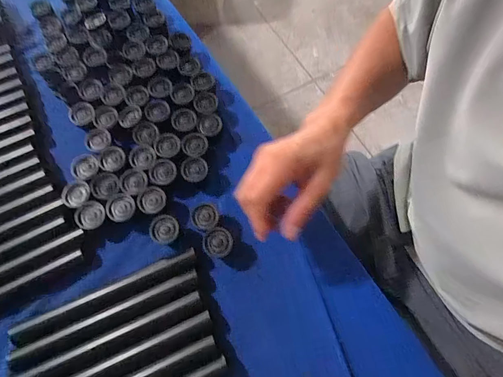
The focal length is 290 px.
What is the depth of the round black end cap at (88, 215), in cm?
36.7
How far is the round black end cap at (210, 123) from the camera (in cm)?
41.2
